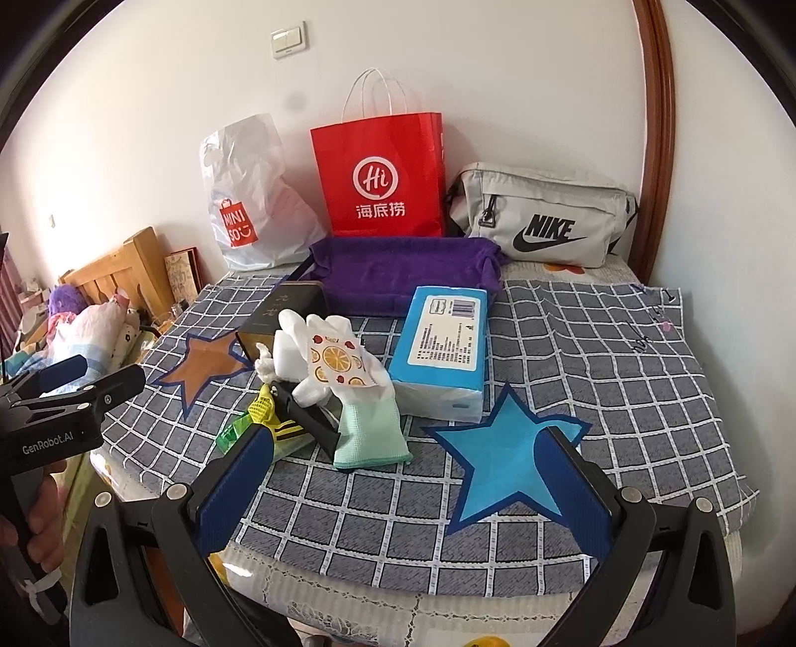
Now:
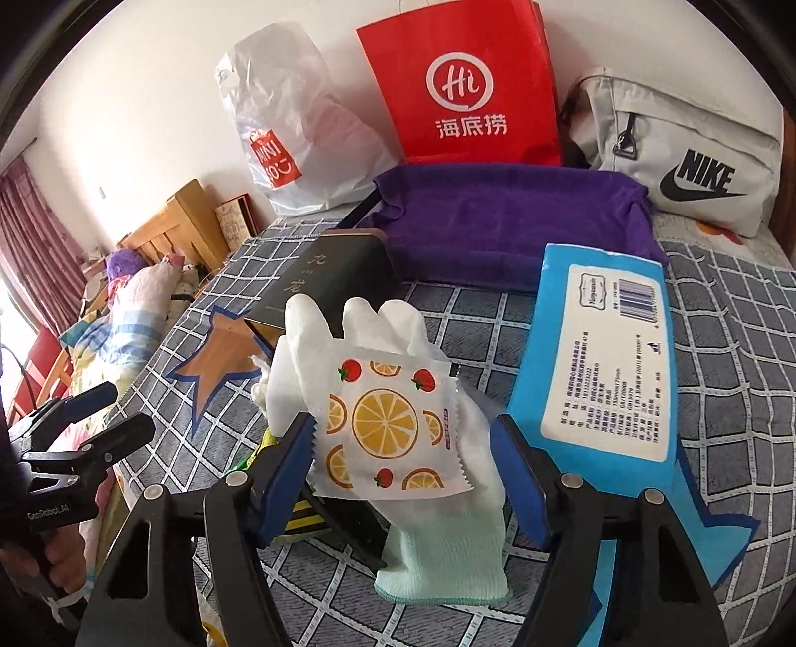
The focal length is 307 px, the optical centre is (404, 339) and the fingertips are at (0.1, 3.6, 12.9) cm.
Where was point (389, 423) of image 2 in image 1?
[338, 359]
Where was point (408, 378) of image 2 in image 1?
[343, 343]
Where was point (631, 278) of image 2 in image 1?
[461, 298]
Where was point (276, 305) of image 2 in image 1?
[260, 322]
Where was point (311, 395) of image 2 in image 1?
[302, 349]
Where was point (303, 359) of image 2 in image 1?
[297, 334]
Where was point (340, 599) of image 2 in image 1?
[311, 491]
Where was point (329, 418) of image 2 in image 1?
[312, 357]
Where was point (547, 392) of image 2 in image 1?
[410, 348]
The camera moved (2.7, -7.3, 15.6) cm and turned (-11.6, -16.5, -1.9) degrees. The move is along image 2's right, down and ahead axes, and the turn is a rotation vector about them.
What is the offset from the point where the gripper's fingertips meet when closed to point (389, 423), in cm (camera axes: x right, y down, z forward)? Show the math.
Match in image 1: (338, 359)
Lens distortion: small
With the camera's turn undone = (338, 359) rotated by (11.6, 16.5, 1.9) degrees = (428, 296)
Disparity in y = 296 - 423 = -127 px
Pixels from centre = 296 - 339 = -43 px
Depth = (focal length * move down - pixels from centre * move ahead) / disparity = (307 * (-7.3) - (-43) * 15.6) / (-127) = (-2241.1 - (-670.8)) / (-127) = -1570.3 / (-127) = 12.4 cm
Right of the camera = (x - centre x) * depth / focal length = (389 - 404) * 12.4 / 307 = -0.6 cm
Down from the camera = (y - centre y) * depth / focal length = (423 - 339) * 12.4 / 307 = 3.4 cm
From the fingertips = (right, down, depth) - fingertips = (-0.6, 3.4, 12.4) - (0.1, 3.6, 12.9) = (-0.7, -0.2, -0.5) cm
Between the fingers? yes
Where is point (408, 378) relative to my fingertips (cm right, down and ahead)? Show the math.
Match in image 1: (343, 343)
Lens distortion: small
With the camera's turn undone = (343, 343) rotated by (11.6, 16.5, 1.9) degrees = (433, 280)
Disparity in y = 280 - 378 = -98 px
Pixels from centre = 280 - 339 = -59 px
Depth = (focal length * move down - pixels from centre * move ahead) / disparity = (307 * (-7.3) - (-59) * 15.6) / (-98) = (-2241.1 - (-920.4)) / (-98) = -1320.7 / (-98) = 13.5 cm
Right of the camera = (x - centre x) * depth / focal length = (408 - 404) * 13.5 / 307 = 0.2 cm
Down from the camera = (y - centre y) * depth / focal length = (378 - 339) * 13.5 / 307 = 1.7 cm
From the fingertips = (right, down, depth) - fingertips = (0.2, 1.7, 13.5) - (0.1, 3.6, 12.9) = (0.1, -1.9, 0.6) cm
Between the fingers? maybe
